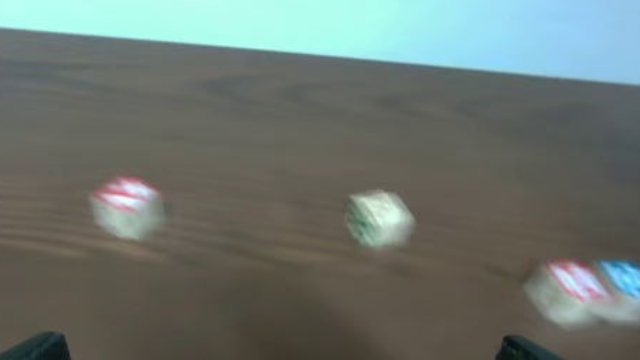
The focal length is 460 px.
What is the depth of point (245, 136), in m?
0.453
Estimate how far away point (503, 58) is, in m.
0.630
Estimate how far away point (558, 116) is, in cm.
55.4
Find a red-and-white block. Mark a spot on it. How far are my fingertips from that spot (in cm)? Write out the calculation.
Where the fingertips would meet: at (273, 359), depth ≈ 9.5 cm
Red-and-white block: at (128, 209), depth ≈ 32.5 cm
Ahead = object depth - fingertip depth = 32.5 - 9.5 = 23.0 cm
Right of the fingertips ≈ -10.5 cm
Down from the fingertips ≈ -2.5 cm
Distance = sqrt(ahead^2 + right^2 + down^2) = sqrt(23.0^2 + (-10.5)^2 + (-2.5)^2) = 25.4 cm
